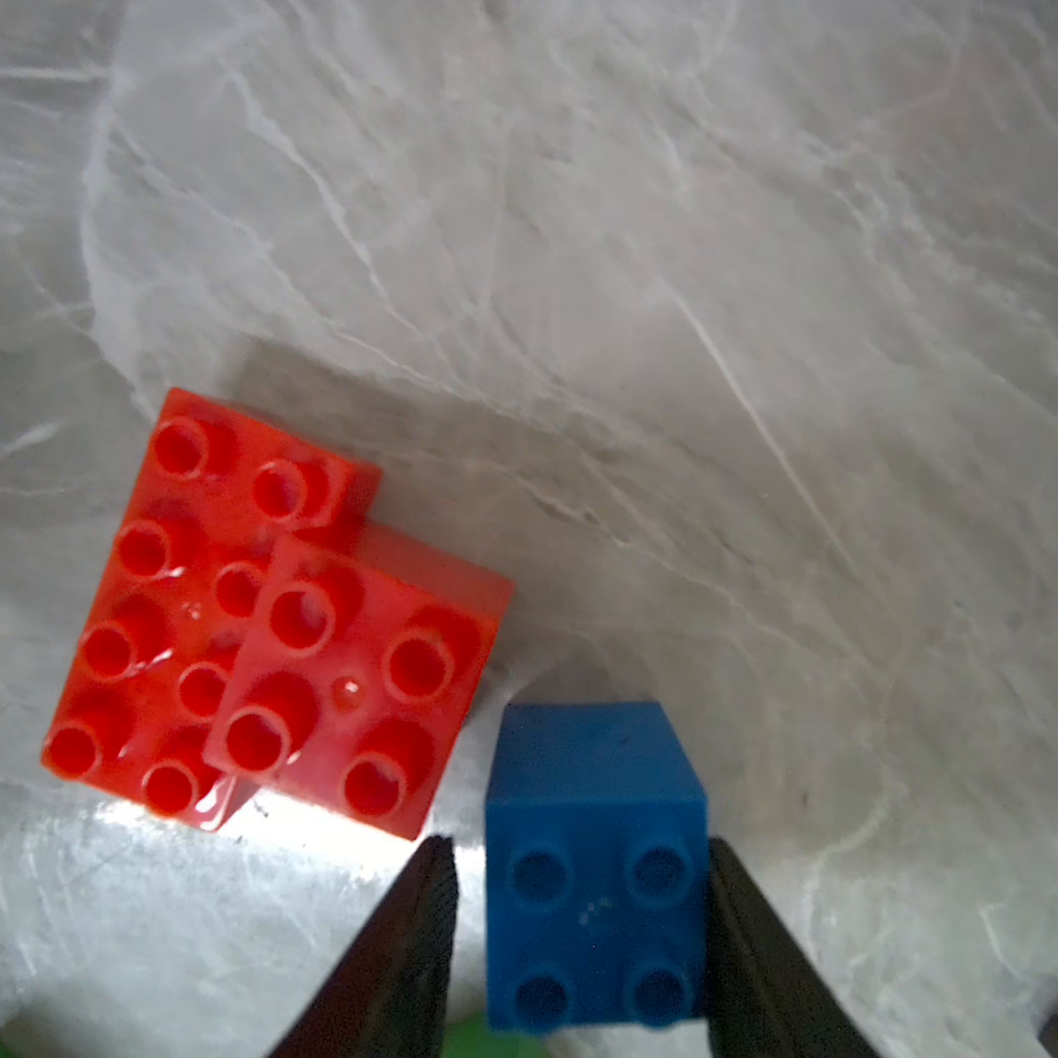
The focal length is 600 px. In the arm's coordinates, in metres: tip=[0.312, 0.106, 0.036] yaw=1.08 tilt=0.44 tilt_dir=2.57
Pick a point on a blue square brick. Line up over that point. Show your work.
Blue square brick: pixel (594, 885)
Going straight down, the gripper lands at: (575, 872)
Offset right in the image ≈ 0.002 m
Offset up in the image ≈ 0.007 m, ignoring height (the point only appears below the landing spot because of the viewpoint)
Image right, in the arm's axes = (cos(yaw), sin(yaw)) = (cos(1.08), sin(1.08)) = (0.471, 0.882)
Image up, in the arm's axes = (-sin(yaw), cos(yaw)) = (-0.882, 0.471)
Move = offset right × image right + offset up × image up = 0.002 × (0.471, 0.882) + 0.007 × (-0.882, 0.471) = (-0.005, 0.005) m
New position = tip + move = (0.312, 0.106) + (-0.005, 0.005) = (0.307, 0.111) m
Length of the move = √((-0.005)² + 0.005²) = 0.007 m
Lined up already (within 0.02 m)? 0.007 < 0.02, so yes
